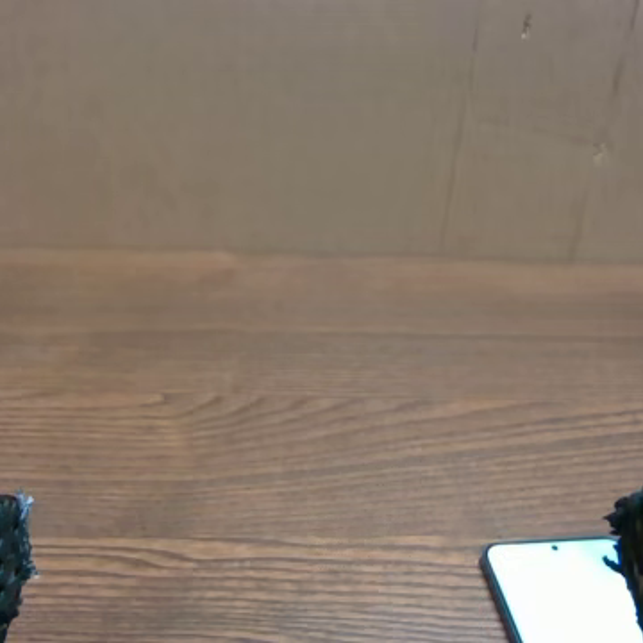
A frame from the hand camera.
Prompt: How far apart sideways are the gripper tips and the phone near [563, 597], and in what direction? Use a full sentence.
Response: Relative to the jaws, the side-to-side position of the phone near [563, 597] is 12.1 centimeters right.

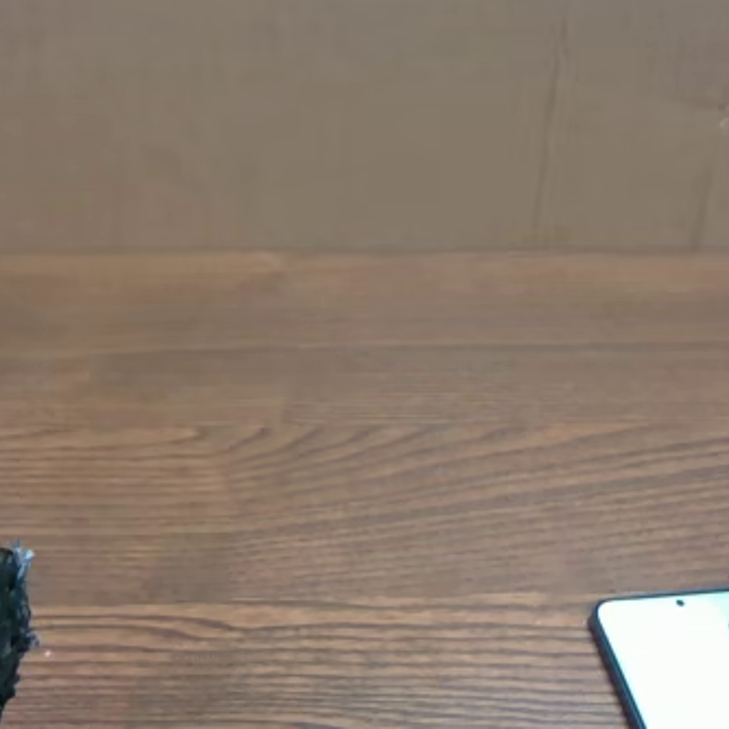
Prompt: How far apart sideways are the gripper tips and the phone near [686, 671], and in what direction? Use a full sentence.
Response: Relative to the jaws, the side-to-side position of the phone near [686, 671] is 12.1 centimeters right.

